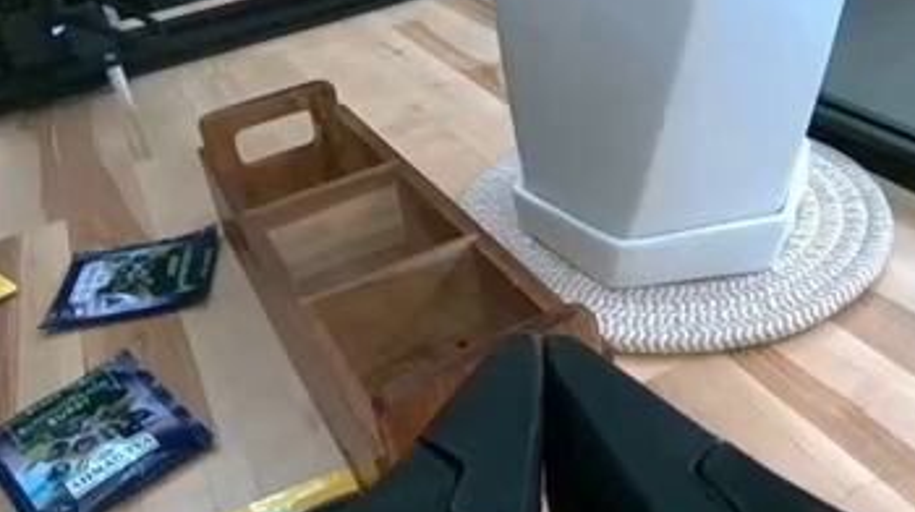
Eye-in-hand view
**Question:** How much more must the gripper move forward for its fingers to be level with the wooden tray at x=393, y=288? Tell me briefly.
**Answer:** 0.182 m forward.

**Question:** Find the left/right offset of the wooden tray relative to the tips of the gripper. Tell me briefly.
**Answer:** Looks like 0.040 m to the left.

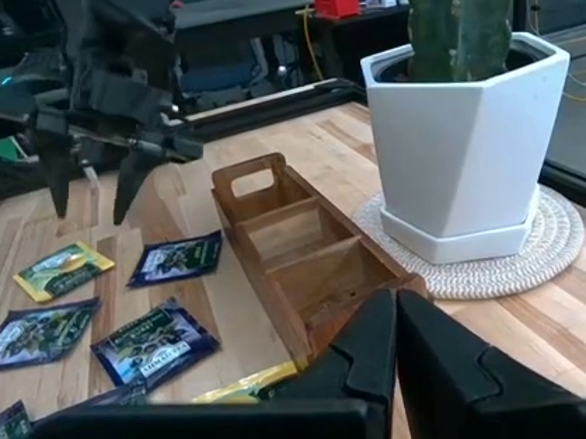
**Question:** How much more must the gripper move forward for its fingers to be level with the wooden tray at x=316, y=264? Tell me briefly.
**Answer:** 0.182 m forward.

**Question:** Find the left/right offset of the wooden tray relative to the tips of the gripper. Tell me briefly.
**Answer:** Looks like 0.040 m to the left.

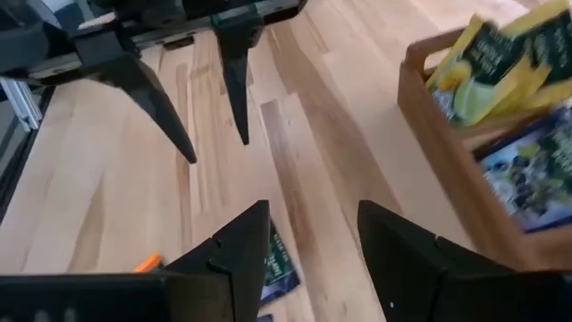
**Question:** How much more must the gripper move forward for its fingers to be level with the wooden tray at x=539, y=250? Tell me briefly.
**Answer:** 0.026 m forward.

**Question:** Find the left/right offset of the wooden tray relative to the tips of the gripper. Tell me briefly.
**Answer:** Looks like 0.117 m to the right.

